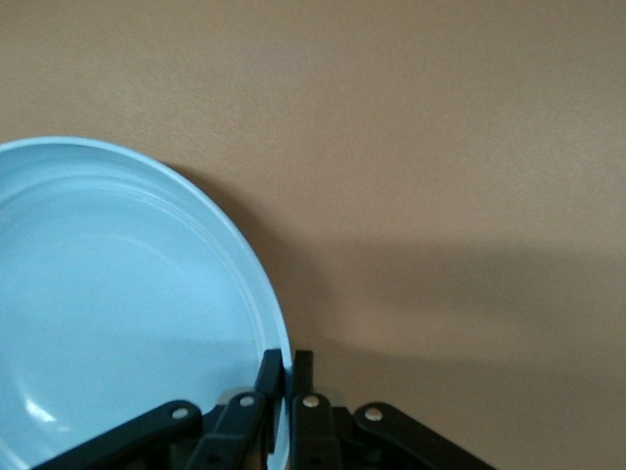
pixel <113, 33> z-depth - 170 mm
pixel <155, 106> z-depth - 173 mm
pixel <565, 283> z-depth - 176 mm
